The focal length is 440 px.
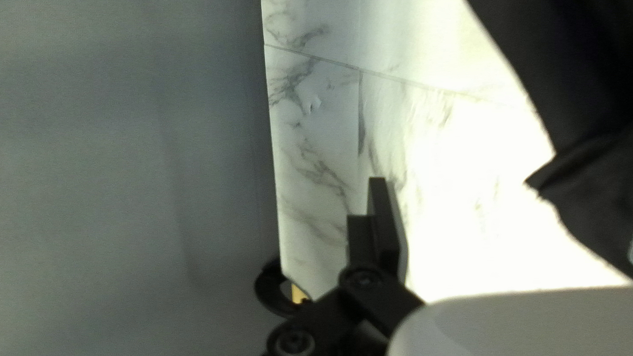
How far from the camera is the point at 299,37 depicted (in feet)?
1.378

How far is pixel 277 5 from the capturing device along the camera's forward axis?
1.429 feet

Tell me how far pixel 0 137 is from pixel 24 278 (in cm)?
14.7

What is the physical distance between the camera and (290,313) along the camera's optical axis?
55.2 cm

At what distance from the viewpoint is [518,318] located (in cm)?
7.0

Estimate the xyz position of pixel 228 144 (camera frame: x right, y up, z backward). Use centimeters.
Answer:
(-10.2, 3.9, -52.1)

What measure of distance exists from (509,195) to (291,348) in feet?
0.758

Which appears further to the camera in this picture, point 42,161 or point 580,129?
point 42,161

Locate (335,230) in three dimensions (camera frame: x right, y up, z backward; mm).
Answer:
(20, -56, -465)

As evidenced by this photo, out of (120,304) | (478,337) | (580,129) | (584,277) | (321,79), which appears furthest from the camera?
(120,304)

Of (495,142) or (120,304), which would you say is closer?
(495,142)

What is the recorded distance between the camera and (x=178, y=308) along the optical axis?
56.5 cm

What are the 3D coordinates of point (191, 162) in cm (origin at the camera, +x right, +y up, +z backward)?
(-14.1, 1.7, -50.4)

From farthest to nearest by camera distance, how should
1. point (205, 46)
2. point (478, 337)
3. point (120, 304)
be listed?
point (120, 304) → point (205, 46) → point (478, 337)

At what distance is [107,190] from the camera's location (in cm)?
46.5

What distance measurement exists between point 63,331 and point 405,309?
20.55 inches

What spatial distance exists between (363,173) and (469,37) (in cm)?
15.9

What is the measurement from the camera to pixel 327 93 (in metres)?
0.410

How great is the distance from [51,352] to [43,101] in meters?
0.281

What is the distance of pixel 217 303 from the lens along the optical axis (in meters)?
0.598

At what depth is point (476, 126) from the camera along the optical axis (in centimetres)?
28.5

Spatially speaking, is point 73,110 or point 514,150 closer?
point 514,150

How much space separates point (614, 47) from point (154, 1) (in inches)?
15.25
